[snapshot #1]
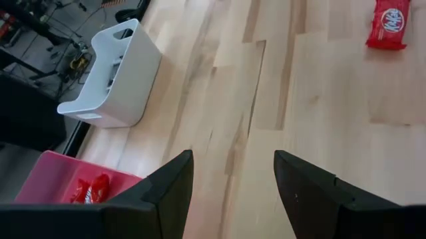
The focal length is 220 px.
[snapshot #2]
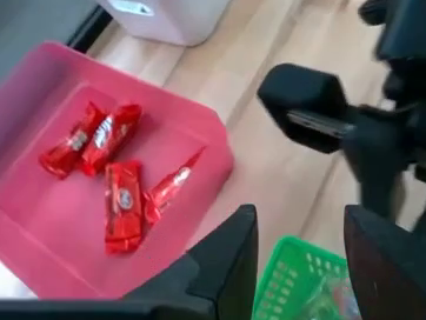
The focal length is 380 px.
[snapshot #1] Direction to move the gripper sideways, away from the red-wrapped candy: left.
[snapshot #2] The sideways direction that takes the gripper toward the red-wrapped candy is left.
